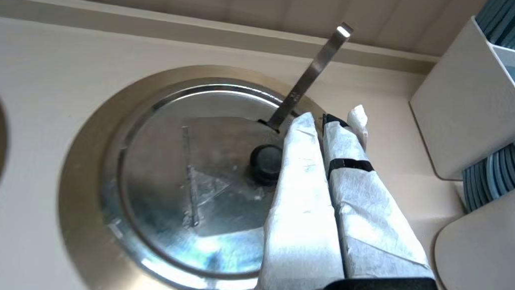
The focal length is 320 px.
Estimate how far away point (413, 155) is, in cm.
44.3
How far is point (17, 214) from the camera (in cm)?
24.7
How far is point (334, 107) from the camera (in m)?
0.439
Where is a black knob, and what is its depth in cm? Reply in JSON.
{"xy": [266, 154], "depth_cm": 33.2}
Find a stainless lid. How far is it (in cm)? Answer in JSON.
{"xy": [177, 196], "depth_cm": 29.4}
